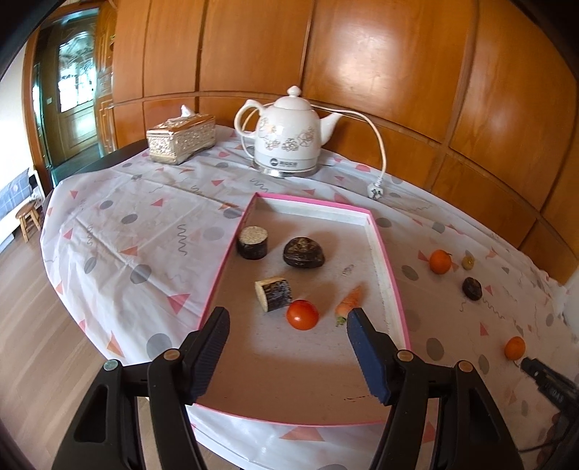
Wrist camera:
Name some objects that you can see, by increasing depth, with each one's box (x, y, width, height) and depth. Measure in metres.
pink-rimmed white tray: [198, 193, 212, 233], 0.174 m
red tomato: [286, 300, 33, 30], 0.195 m
black cylindrical yam piece: [255, 277, 37, 35], 0.201 m
orange carrot: [335, 286, 26, 40], 0.217 m
black cylindrical yam piece: [283, 237, 42, 32], 0.254 m
black cylindrical yam piece: [236, 226, 32, 34], 0.254 m
dark purple round fruit: [462, 277, 20, 24], 0.266 m
small yellow fruit: [462, 256, 13, 14], 0.316 m
white electric kettle: [234, 86, 108, 91], 0.398 m
gold tissue box: [147, 114, 69, 51], 0.429 m
white power plug: [367, 181, 17, 20], 0.432 m

